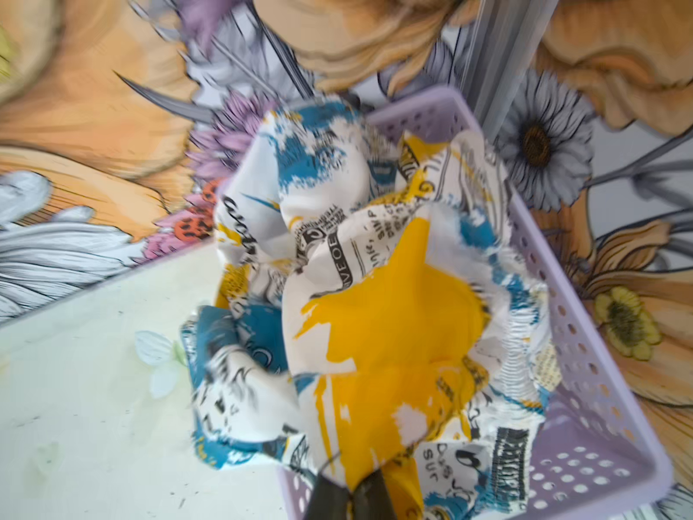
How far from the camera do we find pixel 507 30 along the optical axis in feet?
0.815

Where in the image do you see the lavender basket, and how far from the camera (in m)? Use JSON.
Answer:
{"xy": [571, 342], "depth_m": 0.228}

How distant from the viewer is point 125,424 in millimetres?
327

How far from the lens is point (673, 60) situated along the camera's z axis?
165 mm

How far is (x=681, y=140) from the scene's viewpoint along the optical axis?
0.171 meters

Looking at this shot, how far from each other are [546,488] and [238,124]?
37.0 cm

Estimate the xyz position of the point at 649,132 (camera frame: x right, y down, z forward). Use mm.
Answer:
(191, -75, 186)

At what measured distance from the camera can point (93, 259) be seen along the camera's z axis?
1.189 feet

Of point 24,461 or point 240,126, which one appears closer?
point 240,126

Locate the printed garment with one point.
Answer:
(381, 315)

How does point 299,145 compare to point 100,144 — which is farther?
point 100,144

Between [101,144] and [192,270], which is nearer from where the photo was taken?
[101,144]

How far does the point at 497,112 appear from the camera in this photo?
315mm

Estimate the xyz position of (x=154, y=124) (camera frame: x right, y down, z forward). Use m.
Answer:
(-0.154, -0.101, 0.240)

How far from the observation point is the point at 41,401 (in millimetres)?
352

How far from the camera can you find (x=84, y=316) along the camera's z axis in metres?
0.378

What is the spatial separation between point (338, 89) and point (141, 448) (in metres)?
0.408

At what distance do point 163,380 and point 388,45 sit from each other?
396 mm

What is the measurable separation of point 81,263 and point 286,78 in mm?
333
